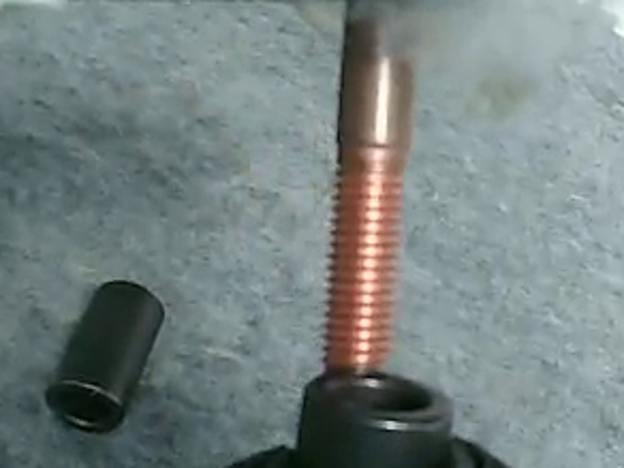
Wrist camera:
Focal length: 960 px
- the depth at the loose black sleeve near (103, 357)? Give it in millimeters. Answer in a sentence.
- The loose black sleeve near (103, 357) appears at a camera distance of 217mm.
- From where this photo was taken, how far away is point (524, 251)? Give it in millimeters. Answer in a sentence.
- The distance between the lens and point (524, 251) is 320mm.
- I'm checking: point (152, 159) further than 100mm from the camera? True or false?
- True
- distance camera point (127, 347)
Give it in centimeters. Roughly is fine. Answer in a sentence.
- The z-distance from the camera to point (127, 347) is 22cm.
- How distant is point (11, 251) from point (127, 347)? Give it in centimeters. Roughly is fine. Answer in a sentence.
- The distance separating point (127, 347) and point (11, 251) is roughly 5cm.
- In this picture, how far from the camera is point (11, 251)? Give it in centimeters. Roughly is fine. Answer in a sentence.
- The estimated depth of point (11, 251) from the camera is 25cm.
